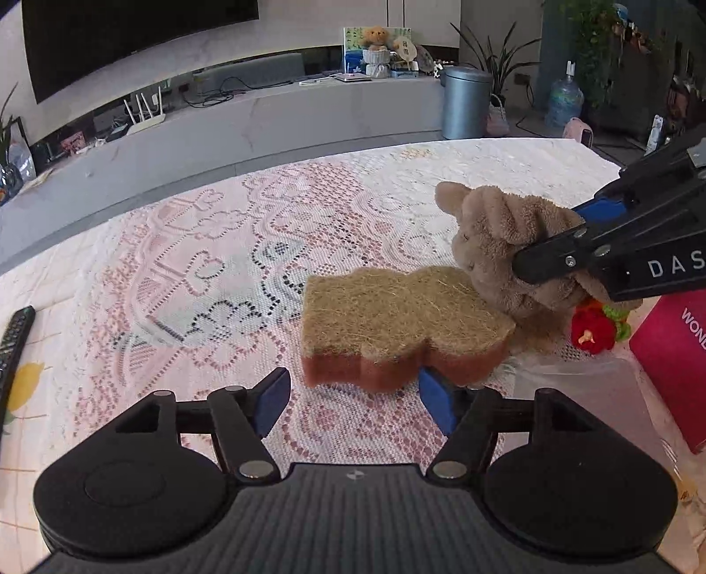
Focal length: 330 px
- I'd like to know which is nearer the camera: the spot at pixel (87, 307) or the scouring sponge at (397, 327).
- Going with the scouring sponge at (397, 327).
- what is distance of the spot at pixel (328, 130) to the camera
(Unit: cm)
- I'd estimate 145.0 cm.
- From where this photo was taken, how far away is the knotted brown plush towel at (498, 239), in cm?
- I'd estimate 14.5 cm.
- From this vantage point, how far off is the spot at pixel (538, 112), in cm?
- The camera is 198.0 cm from the spot at pixel (538, 112).
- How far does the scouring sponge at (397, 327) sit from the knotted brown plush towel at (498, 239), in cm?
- Around 6.5 cm, point to point.
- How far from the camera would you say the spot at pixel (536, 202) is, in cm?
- Close to 13.4 cm.
